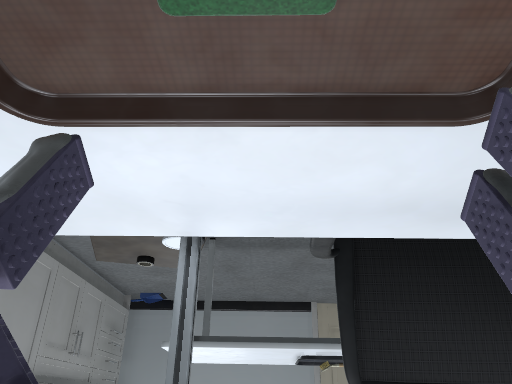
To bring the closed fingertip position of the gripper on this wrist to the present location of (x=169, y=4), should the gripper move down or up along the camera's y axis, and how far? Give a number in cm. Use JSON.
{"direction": "up", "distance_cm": 8.9}

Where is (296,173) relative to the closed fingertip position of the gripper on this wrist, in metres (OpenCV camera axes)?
(0.037, -0.009, 0.318)

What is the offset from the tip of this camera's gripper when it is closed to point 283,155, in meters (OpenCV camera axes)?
(0.021, -0.026, 0.286)

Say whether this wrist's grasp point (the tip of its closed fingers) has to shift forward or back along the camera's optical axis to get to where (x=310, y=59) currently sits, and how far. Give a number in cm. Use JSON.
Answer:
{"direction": "forward", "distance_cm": 16.7}

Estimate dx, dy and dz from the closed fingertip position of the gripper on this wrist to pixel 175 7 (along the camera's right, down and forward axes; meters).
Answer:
(-0.050, -0.088, 0.092)

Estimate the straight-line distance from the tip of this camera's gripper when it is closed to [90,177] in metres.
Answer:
0.06

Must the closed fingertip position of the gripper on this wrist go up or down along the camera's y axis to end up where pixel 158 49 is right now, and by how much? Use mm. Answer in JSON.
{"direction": "up", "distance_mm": 89}

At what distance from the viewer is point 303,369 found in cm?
401.7

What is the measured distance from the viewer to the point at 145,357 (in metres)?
4.11

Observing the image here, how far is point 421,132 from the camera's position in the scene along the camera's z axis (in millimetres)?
377

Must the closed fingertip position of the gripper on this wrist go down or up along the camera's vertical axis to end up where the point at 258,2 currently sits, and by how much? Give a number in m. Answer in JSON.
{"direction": "up", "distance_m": 0.089}

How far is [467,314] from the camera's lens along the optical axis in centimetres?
91.4

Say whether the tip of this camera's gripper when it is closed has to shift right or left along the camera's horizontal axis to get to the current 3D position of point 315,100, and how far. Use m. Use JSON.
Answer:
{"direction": "right", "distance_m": 0.040}

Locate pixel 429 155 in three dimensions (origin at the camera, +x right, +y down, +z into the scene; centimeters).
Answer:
(17.1, -3.6, 41.1)

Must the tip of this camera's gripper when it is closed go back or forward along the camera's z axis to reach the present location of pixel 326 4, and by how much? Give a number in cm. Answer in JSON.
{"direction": "forward", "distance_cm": 8.9}

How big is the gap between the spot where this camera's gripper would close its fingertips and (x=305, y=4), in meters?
0.13

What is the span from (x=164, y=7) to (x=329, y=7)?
8.8 centimetres

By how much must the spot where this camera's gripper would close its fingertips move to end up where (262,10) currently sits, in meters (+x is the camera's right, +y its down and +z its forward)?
(-0.003, -0.087, 0.093)
